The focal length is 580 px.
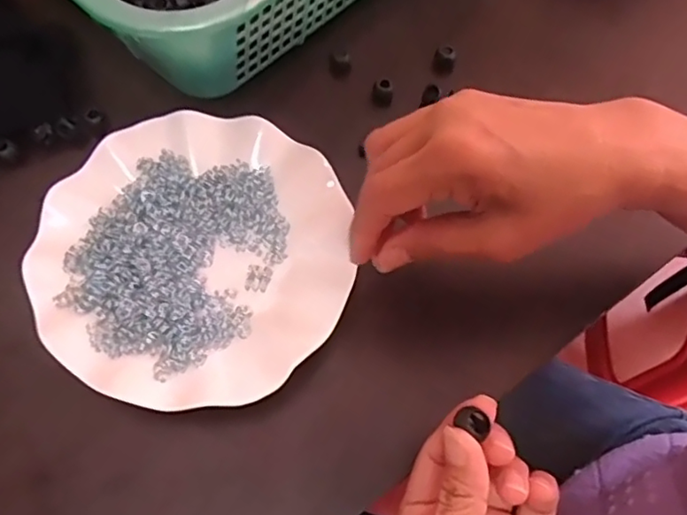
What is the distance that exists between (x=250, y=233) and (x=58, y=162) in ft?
0.48

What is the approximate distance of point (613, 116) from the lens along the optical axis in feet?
0.84

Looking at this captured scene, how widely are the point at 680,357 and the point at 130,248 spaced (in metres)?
0.72

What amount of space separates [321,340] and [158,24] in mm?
192

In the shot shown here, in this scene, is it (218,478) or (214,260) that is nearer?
(218,478)

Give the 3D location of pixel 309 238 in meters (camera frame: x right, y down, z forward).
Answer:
(-0.021, -0.012, 0.357)

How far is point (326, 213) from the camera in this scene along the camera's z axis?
0.36 metres

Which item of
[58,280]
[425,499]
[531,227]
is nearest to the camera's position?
[531,227]

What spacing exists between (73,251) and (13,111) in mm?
118

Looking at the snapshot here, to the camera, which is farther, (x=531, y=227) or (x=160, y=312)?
(x=160, y=312)

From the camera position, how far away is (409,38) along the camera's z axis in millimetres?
467

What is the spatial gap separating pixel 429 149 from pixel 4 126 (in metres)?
0.30

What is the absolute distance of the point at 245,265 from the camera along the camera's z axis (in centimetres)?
35.5

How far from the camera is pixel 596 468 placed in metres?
0.38

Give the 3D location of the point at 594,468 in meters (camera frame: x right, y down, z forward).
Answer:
(0.167, 0.141, 0.383)

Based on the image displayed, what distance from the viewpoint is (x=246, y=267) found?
355mm

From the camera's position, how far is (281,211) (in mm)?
368

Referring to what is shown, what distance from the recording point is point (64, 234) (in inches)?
13.63

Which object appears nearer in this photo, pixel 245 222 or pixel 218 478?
pixel 218 478

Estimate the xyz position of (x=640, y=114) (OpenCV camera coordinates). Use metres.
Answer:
(0.136, -0.065, 0.262)

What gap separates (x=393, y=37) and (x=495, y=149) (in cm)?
25.6

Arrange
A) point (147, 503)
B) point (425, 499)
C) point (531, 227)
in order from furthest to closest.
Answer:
point (147, 503)
point (425, 499)
point (531, 227)

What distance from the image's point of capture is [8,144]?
384 mm
